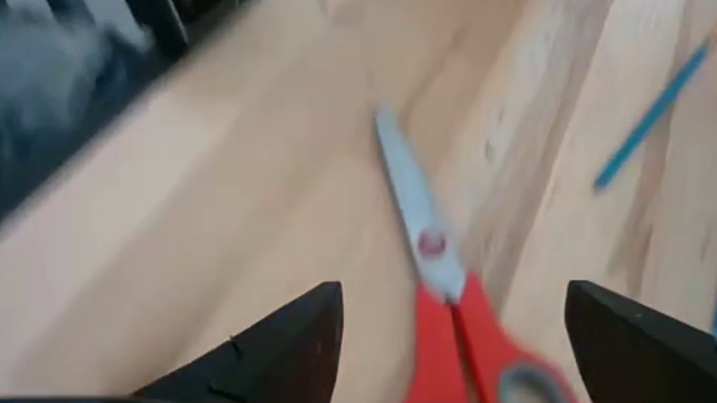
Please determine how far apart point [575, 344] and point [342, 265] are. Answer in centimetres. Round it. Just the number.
10
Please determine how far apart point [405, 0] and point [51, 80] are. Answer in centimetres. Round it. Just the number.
35
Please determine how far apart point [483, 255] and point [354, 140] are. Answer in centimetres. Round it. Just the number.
8
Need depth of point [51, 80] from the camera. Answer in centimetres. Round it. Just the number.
45
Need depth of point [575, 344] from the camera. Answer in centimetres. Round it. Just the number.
10
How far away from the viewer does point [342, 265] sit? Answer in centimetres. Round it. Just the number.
19
